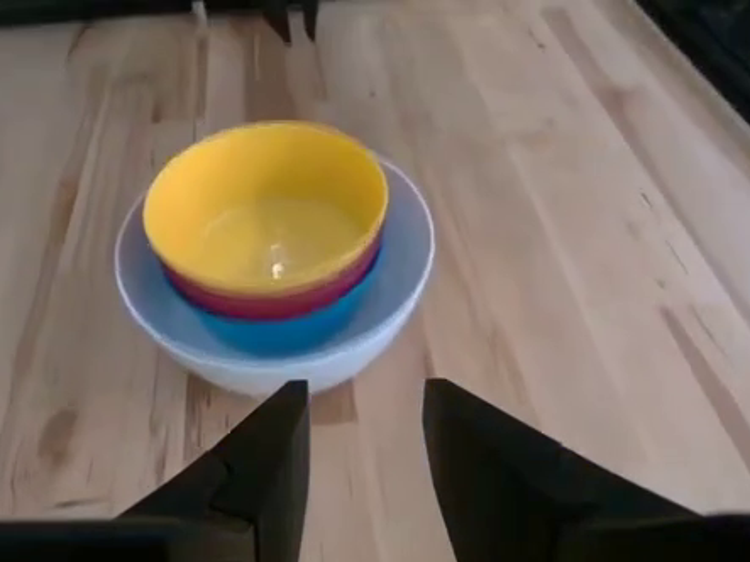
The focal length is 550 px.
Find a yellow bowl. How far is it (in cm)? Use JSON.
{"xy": [264, 210], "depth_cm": 31.5}
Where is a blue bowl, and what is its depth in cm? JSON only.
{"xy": [275, 337], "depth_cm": 25.3}
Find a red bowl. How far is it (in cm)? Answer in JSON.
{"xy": [286, 305], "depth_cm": 24.3}
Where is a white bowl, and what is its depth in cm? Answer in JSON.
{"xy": [249, 373], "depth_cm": 23.7}
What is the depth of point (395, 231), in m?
0.29
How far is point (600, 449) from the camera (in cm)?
26.5
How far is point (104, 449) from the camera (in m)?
0.28
